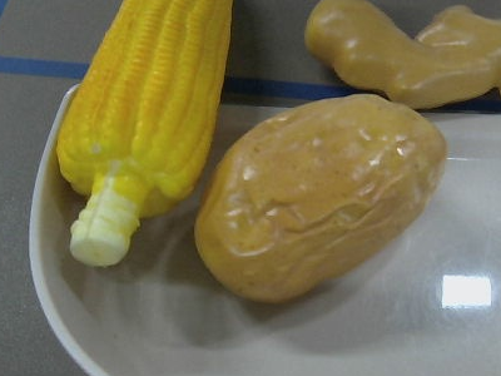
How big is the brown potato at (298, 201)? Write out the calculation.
True size ≈ 9.1 cm
Opposite edges: (206, 263), (422, 118)
Apparent size = √((422 − 206)² + (263 − 118)²) = 260 px
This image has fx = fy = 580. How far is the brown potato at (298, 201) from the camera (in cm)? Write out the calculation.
Distance from the camera = focal length × true size / apparent size = 580 × 9.1 / 260 = 20.3 cm
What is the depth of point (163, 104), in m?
0.202
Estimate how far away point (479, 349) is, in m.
0.217
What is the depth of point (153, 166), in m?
0.196
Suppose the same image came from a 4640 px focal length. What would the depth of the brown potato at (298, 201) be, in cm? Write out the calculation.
Distance from the camera = focal length × true size / apparent size = 4640 × 9.1 / 260 = 162.4 cm
